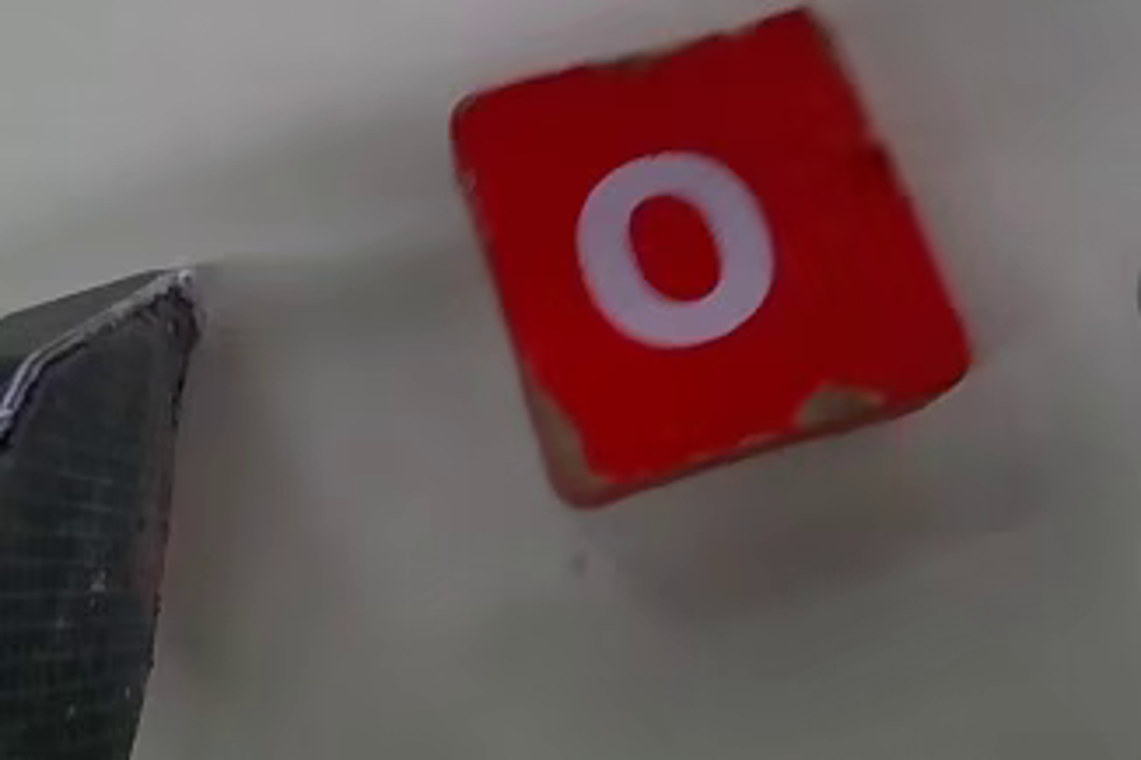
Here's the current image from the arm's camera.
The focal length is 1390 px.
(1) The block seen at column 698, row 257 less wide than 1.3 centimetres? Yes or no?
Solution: No.
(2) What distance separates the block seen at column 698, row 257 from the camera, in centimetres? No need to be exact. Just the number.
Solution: 10
